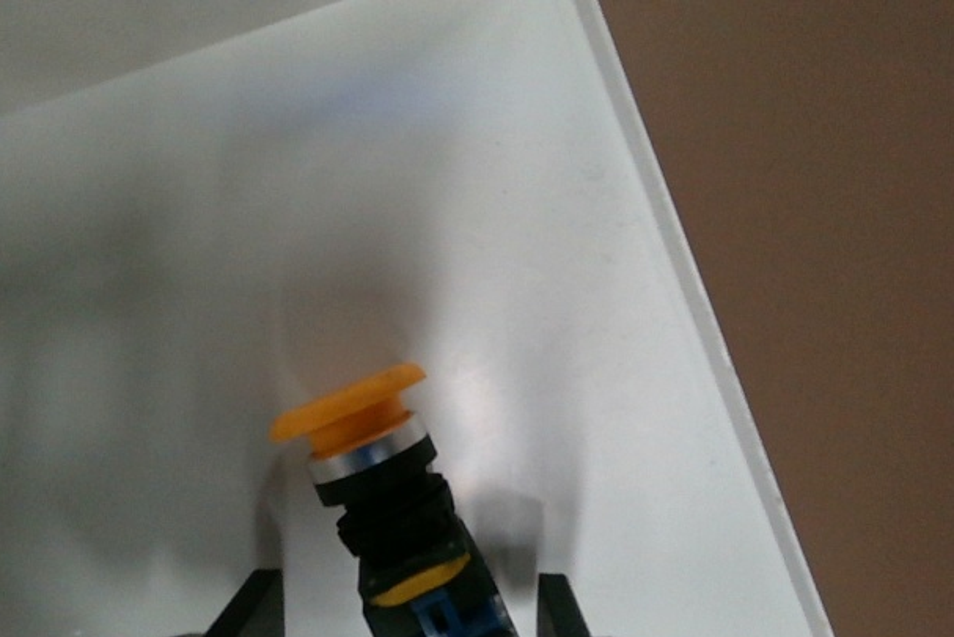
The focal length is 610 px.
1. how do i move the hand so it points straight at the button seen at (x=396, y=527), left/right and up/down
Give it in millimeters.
left by 2 mm, up by 31 mm
